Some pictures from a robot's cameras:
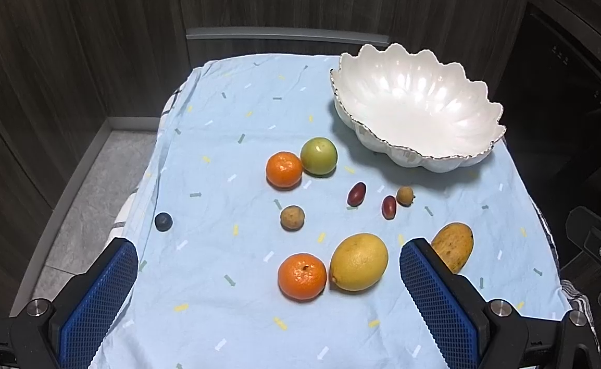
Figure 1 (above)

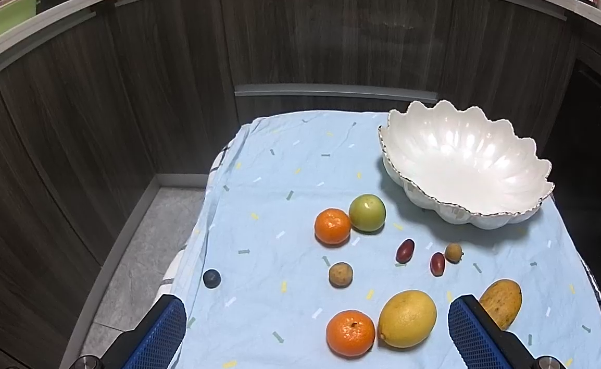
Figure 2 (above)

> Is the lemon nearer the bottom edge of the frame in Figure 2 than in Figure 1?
yes
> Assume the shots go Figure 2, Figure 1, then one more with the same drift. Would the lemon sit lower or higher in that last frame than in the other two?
higher
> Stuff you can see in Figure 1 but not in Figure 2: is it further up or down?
down
